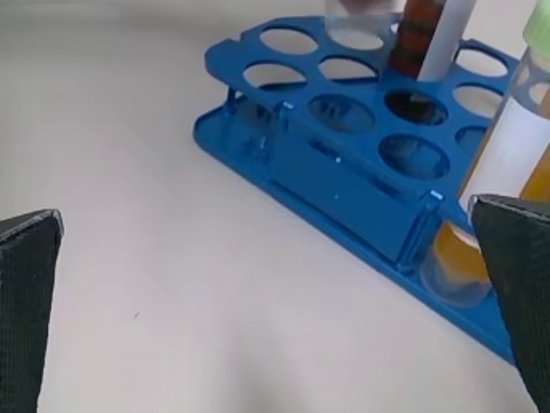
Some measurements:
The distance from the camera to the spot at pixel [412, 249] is 9.9 in.
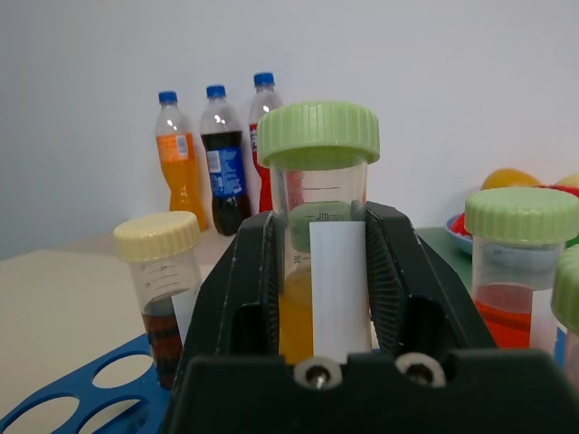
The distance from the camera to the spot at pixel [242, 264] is 3.0 in.
